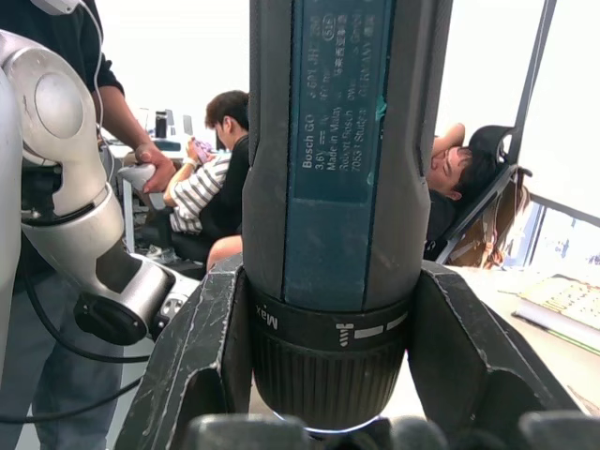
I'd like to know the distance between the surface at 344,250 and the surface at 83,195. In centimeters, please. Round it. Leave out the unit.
26
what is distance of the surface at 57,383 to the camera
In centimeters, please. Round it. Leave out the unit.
74
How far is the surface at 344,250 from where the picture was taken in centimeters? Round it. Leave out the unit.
7
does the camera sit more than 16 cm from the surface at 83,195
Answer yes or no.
Yes.
